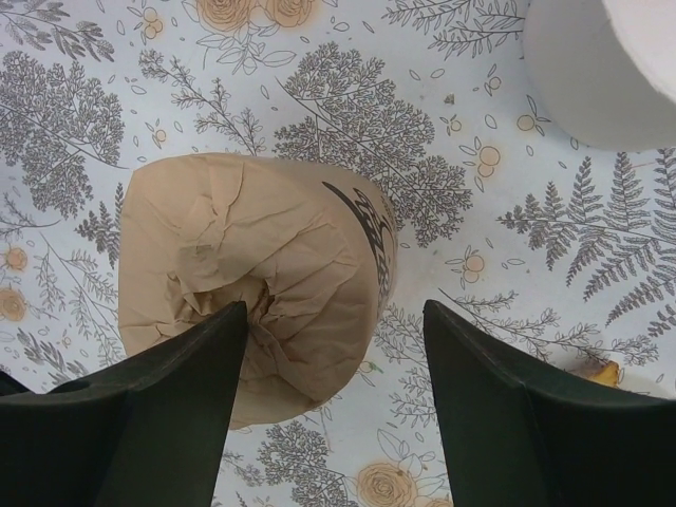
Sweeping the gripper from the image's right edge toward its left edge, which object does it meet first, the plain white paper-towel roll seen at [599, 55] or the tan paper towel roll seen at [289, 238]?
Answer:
the plain white paper-towel roll
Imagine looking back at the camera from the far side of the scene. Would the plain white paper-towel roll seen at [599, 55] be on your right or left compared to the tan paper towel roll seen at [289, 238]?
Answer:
left
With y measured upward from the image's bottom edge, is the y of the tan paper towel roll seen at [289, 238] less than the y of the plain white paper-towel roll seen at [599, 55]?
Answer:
yes
